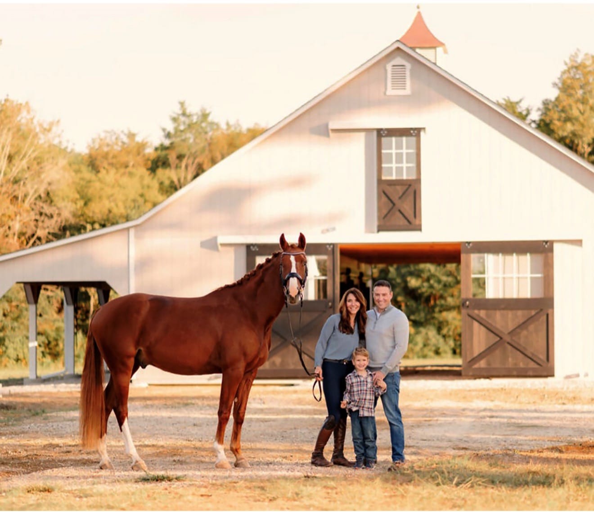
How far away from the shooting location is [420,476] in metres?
15.9

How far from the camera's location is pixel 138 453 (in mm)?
19519

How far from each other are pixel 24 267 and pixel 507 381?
884 cm

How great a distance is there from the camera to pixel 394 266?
240 feet

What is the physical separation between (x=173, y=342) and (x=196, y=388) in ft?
60.3

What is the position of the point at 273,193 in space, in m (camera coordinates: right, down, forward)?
(-0.42, -1.13, 36.59)

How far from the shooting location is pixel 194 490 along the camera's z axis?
1507cm

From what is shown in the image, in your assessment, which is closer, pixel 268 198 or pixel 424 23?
pixel 268 198

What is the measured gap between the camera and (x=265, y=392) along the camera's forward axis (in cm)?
3397

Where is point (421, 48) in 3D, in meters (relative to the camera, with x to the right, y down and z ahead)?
(2.79, -4.64, 45.63)

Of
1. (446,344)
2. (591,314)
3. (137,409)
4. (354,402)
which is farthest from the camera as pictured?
(446,344)

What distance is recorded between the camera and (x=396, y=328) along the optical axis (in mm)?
17012

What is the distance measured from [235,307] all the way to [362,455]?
1814 millimetres

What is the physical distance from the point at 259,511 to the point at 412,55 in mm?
23641

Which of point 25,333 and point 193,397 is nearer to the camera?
point 193,397

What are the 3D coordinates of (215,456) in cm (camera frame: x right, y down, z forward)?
(-76, 187, 1897)

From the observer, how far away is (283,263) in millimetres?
17537

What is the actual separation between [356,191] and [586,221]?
162 inches

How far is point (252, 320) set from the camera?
17901mm

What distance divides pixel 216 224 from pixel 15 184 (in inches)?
1291

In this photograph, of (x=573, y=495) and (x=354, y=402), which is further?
(x=354, y=402)

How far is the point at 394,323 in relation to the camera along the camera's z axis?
17.0 m

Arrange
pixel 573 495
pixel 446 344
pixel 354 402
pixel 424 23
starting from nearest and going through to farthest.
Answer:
pixel 573 495
pixel 354 402
pixel 424 23
pixel 446 344
